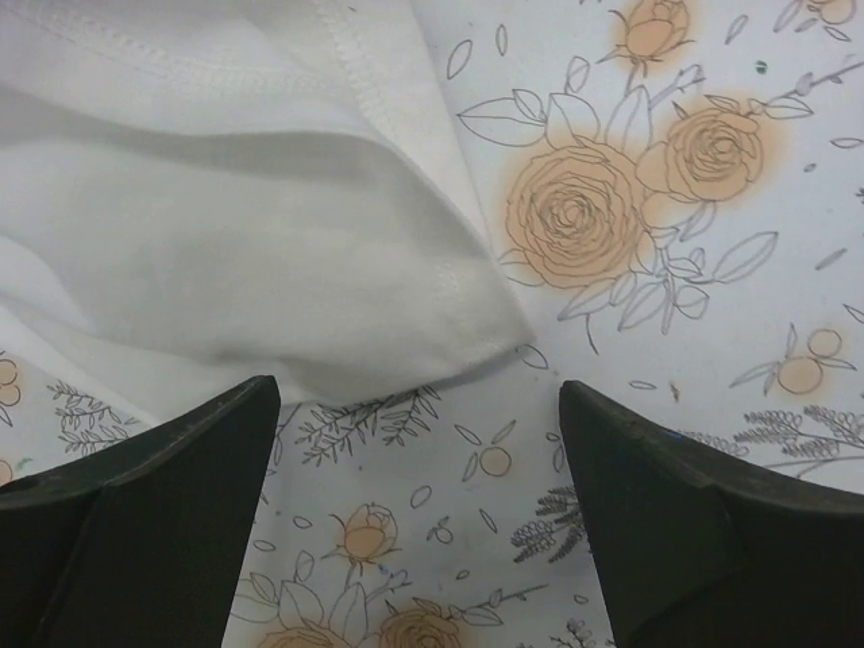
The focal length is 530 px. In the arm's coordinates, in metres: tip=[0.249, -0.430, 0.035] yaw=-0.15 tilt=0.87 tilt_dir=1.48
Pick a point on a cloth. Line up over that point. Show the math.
Cloth: at (238, 195)
Where the gripper would land: (418, 389)
Error right in the picture: about -0.050 m
Error up in the picture: about 0.056 m
Picture right, in the arm's axes = (cos(yaw), sin(yaw)) = (cos(-0.15), sin(-0.15)) = (0.989, -0.149)
Picture up, in the arm's axes = (-sin(yaw), cos(yaw)) = (0.149, 0.989)
Move = error right * picture right + error up * picture up = -0.050 * (0.989, -0.149) + 0.056 * (0.149, 0.989) = (-0.041, 0.063) m
Goal = tip + move = (0.249, -0.430) + (-0.041, 0.063) = (0.208, -0.367) m
Distance to move = sqrt((-0.041)^2 + 0.063^2) = 0.075 m
Lined up before the move (within 0.02 m)? 0.075 >= 0.02, so no
